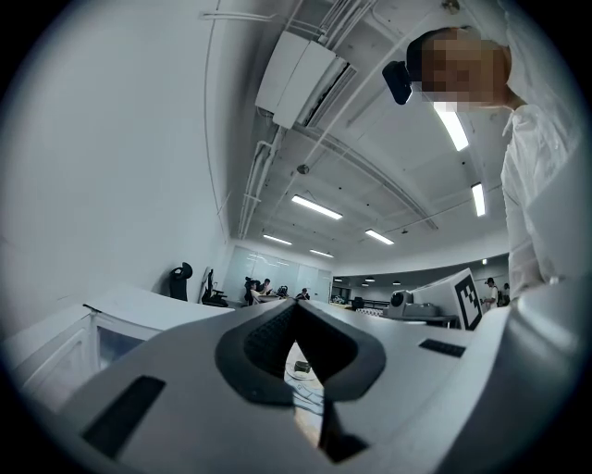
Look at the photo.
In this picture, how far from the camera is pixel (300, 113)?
4.3 feet
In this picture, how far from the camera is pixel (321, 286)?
16.9 feet
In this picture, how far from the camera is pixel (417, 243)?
13.2 feet
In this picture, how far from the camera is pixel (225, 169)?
6.2 feet
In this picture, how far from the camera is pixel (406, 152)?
6.0 feet
